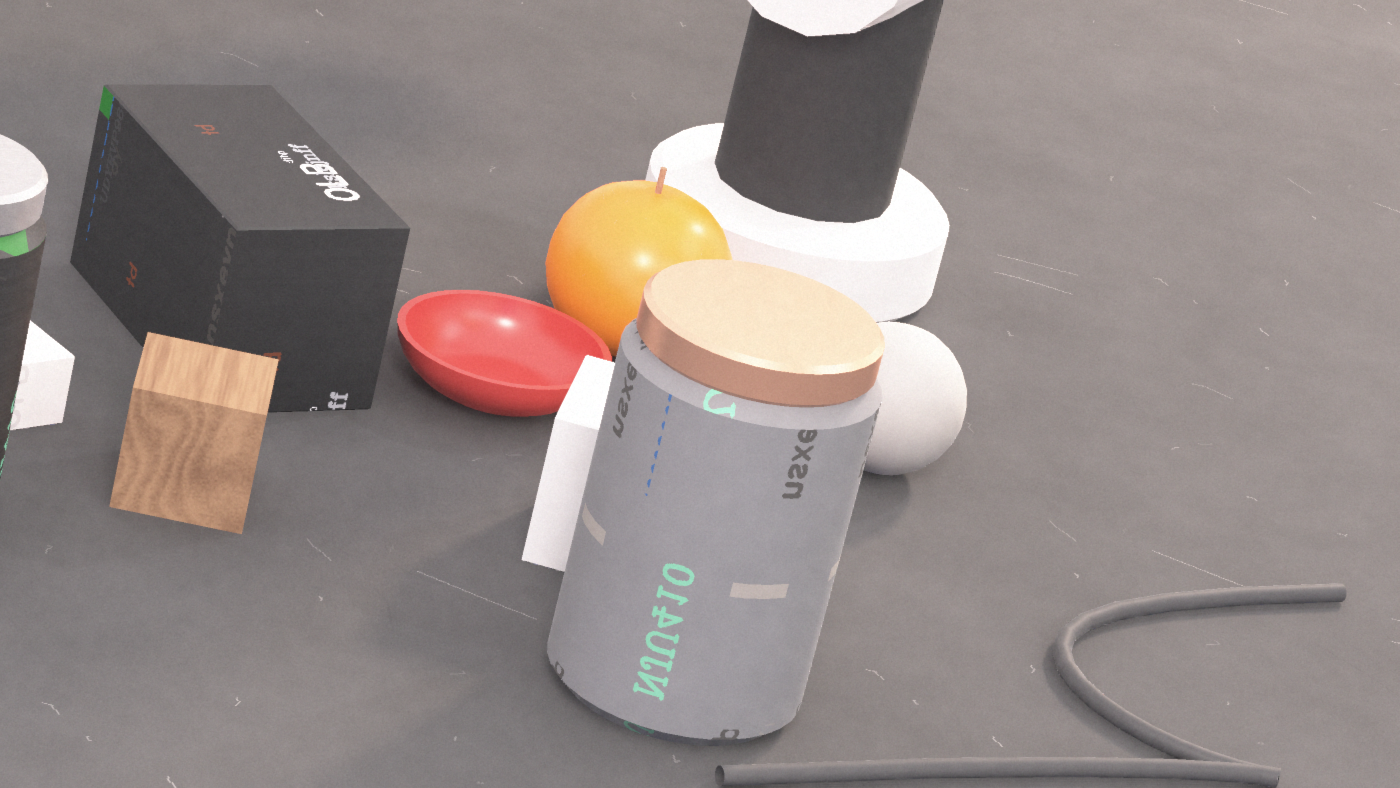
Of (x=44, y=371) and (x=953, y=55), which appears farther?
(x=953, y=55)

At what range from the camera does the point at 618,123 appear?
215.0 cm

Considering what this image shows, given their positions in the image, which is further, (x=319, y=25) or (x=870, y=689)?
(x=319, y=25)

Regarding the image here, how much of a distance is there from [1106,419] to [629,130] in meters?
0.273

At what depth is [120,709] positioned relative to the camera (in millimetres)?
1610

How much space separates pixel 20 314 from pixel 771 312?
24.2 centimetres

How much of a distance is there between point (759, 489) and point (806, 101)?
389 mm

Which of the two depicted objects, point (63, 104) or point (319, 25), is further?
point (319, 25)

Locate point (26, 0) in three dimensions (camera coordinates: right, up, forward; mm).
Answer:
(-279, 163, 2126)

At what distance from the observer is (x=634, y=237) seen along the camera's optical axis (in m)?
1.899

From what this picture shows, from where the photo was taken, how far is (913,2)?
196.8cm

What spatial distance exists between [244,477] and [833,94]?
0.361 meters

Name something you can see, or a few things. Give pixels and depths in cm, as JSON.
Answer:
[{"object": "box", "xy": [240, 236], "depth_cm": 178.3}, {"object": "bowl", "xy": [495, 350], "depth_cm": 190.4}]

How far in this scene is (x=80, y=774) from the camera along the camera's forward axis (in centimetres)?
156.9

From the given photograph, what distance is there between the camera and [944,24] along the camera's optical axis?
7.711 ft

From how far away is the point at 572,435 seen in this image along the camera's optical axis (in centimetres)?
174.4

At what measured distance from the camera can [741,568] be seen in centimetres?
164.0

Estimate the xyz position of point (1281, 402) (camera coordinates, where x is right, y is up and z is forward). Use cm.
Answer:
(23.1, -0.3, 204.1)
